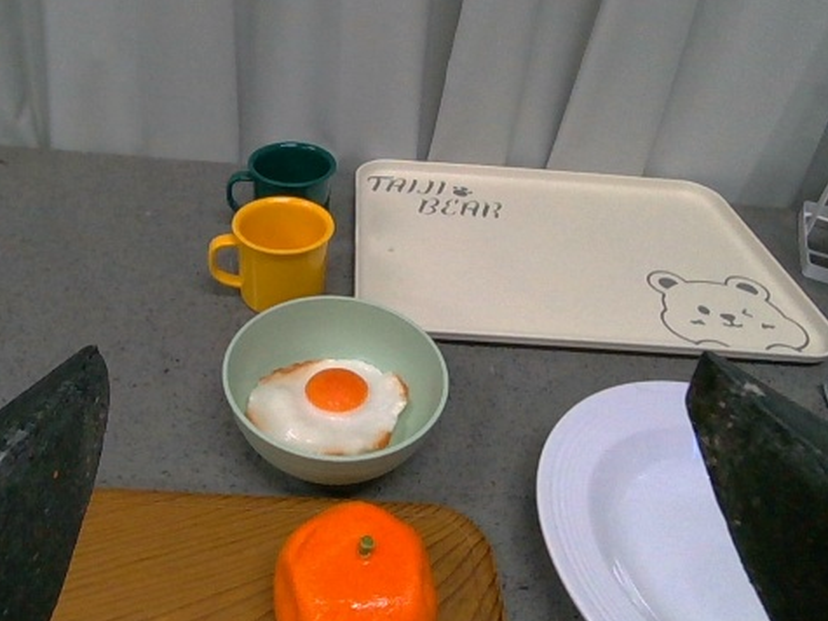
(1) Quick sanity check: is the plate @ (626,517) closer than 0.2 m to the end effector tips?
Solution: No.
